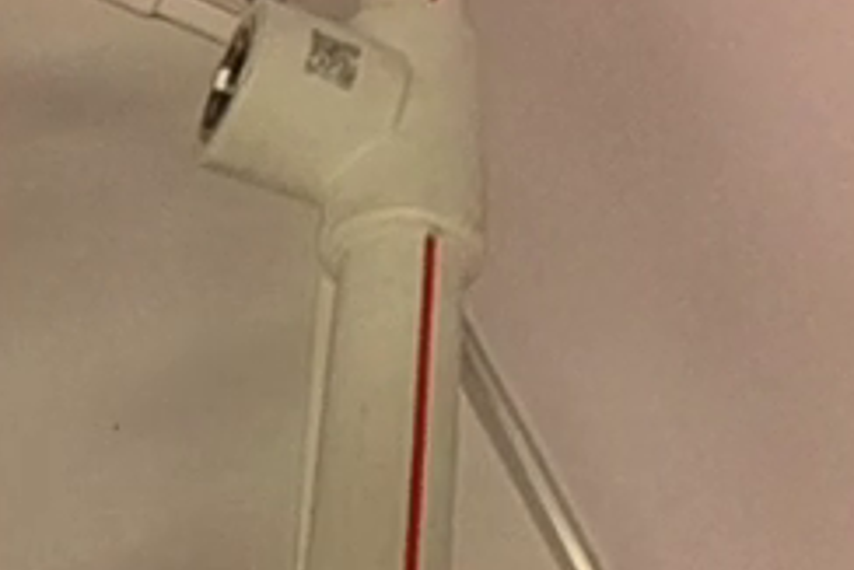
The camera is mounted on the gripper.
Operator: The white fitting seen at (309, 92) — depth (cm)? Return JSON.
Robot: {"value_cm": 22.7}
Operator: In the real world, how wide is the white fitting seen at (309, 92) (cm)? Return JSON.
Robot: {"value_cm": 3.6}
